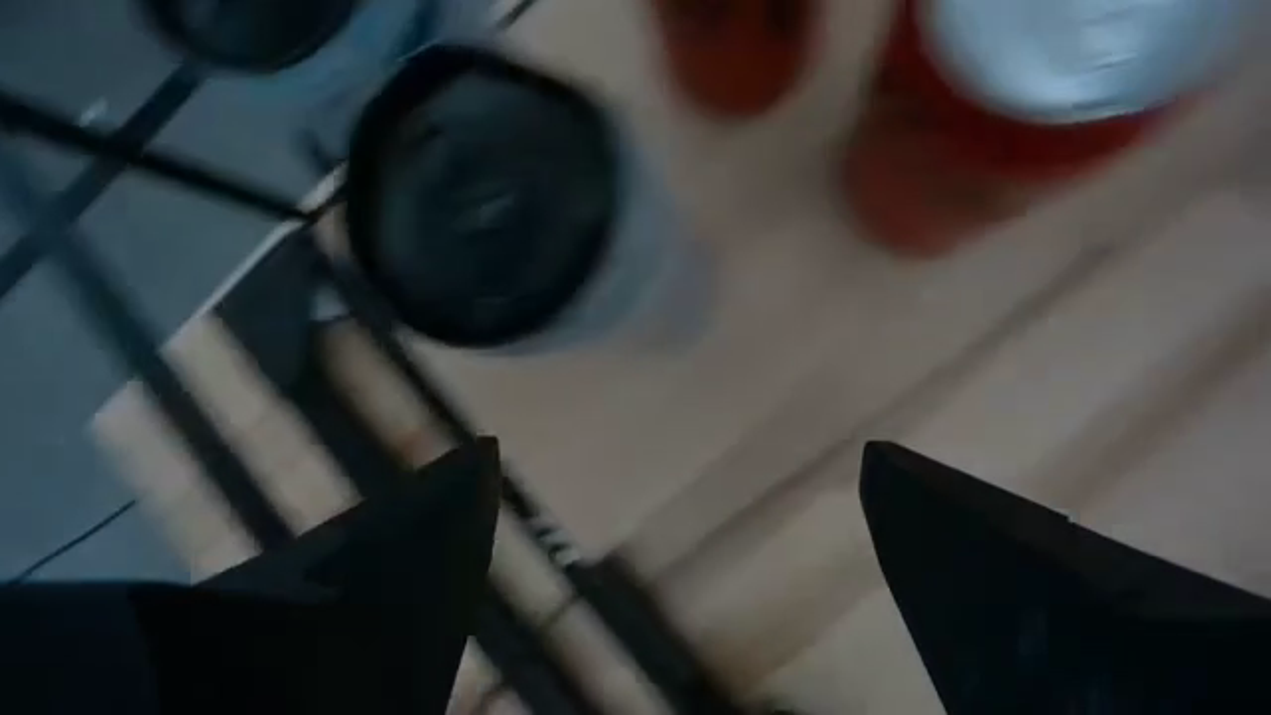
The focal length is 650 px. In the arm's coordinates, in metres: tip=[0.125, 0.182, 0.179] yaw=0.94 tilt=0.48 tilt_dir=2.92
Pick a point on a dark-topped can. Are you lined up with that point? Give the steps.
Dark-topped can: at (479, 197)
Going straight down, the gripper lands at: (746, 444)
Error right in the picture ≈ -0.036 m
Error up in the picture ≈ 0.047 m
Picture right, in the arm's axes = (cos(yaw), sin(yaw)) = (cos(0.94), sin(0.94)) = (0.590, 0.808)
Picture up, in the arm's axes = (-sin(yaw), cos(yaw)) = (-0.808, 0.590)
Move = error right * picture right + error up * picture up = -0.036 * (0.590, 0.808) + 0.047 * (-0.808, 0.590) = (-0.059, -0.001) m
New position = tip + move = (0.125, 0.182) + (-0.059, -0.001) = (0.066, 0.181) m
Distance to move = sqrt((-0.059)^2 + (-0.001)^2) = 0.059 m
Lined up (within 0.02 m)? 0.059 >= 0.02, so no
